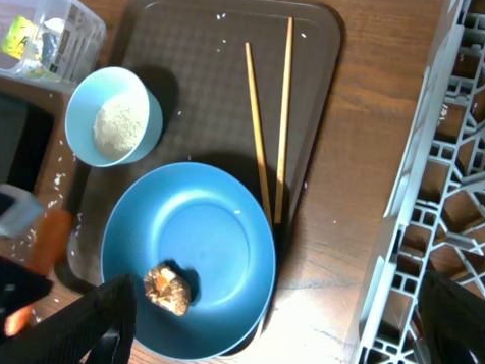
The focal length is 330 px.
If the hand keeps moving straight where it points, how far until the fingertips are level with the brown food scrap seen at (166, 287)? I need it in cm.

21.3 cm

I need to know whether the light-blue cup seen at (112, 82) is less than 20 cm from the hand's fingertips. Return a boolean.

false

teleop check: sideways distance from claw to the brown food scrap seen at (166, 287)? I need it in cm.

12.8 cm to the left

